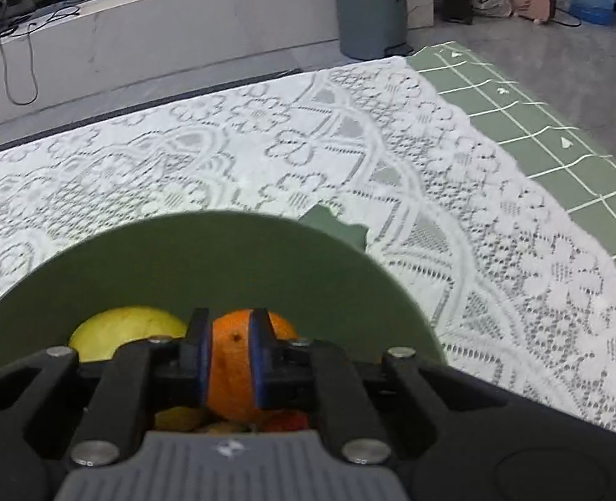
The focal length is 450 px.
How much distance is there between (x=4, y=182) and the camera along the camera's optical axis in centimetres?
39.9

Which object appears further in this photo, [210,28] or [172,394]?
[210,28]

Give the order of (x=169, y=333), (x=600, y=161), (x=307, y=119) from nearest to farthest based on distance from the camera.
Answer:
(x=169, y=333)
(x=600, y=161)
(x=307, y=119)

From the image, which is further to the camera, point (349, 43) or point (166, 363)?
point (349, 43)

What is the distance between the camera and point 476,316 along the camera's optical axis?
256mm

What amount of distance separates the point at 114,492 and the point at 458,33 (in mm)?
1917

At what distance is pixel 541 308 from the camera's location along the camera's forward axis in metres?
0.255

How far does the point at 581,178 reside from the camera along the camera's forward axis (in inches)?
13.06

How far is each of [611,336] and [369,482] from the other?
253 mm

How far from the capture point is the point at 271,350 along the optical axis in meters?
0.109

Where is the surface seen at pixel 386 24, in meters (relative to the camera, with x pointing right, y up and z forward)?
(0.286, 0.735, 1.398)

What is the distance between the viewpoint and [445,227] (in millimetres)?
306

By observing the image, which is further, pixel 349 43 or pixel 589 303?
pixel 349 43

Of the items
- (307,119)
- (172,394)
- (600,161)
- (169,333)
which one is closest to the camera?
(172,394)

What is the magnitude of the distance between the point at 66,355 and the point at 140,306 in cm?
13.9

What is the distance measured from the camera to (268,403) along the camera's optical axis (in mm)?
100

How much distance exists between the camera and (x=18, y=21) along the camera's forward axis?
1370mm

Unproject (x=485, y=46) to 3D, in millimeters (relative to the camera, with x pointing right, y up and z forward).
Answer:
(698, 738, 1536)

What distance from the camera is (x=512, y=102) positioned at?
0.425 metres

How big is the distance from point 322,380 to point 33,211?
372mm

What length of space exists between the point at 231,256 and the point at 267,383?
0.404 feet

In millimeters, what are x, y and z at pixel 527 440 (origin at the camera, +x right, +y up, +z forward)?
(35, -29, 61)

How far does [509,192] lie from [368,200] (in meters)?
0.111
